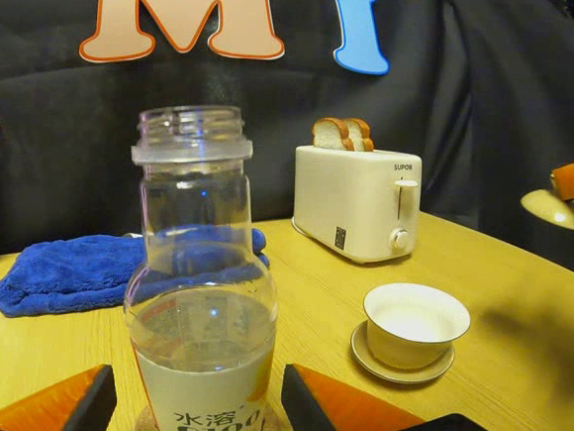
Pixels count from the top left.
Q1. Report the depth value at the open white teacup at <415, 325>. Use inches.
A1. 8.8 in.

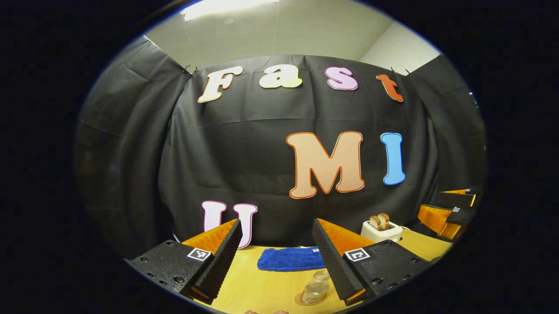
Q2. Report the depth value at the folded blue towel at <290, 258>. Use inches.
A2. 16.8 in.

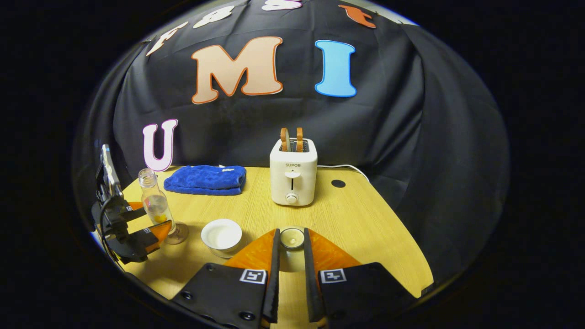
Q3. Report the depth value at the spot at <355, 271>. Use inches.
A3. 2.4 in.

